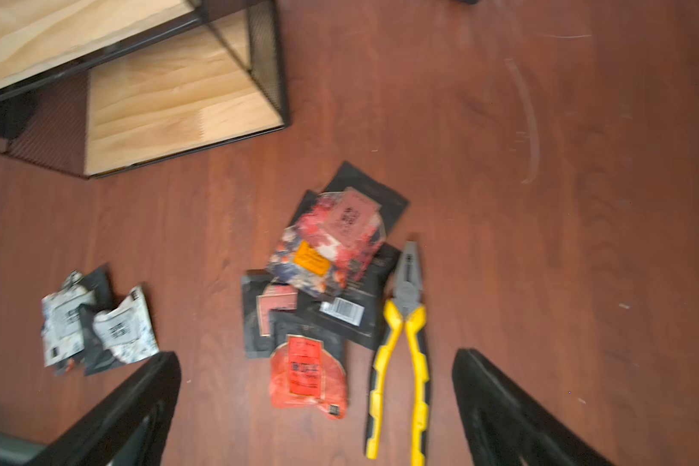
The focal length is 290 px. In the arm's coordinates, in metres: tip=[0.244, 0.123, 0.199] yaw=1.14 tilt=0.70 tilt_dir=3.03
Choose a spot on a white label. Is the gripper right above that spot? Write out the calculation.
White label: at (344, 309)
Where the gripper would land: (369, 305)
Error right in the picture ~ -0.022 m
Error up in the picture ~ -0.004 m
Picture right, in the arm's axes = (cos(yaw), sin(yaw)) = (cos(1.14), sin(1.14)) = (0.418, 0.909)
Picture up, in the arm's axes = (-sin(yaw), cos(yaw)) = (-0.909, 0.418)
Move = error right * picture right + error up * picture up = -0.022 * (0.418, 0.909) + (-0.004) * (-0.909, 0.418) = (-0.006, -0.022) m
Goal = tip + move = (0.244, 0.123) + (-0.006, -0.022) = (0.238, 0.101) m
Distance to move = sqrt((-0.006)**2 + (-0.022)**2) = 0.023 m
Lined up (within 0.02 m)? 0.023 >= 0.02, so no
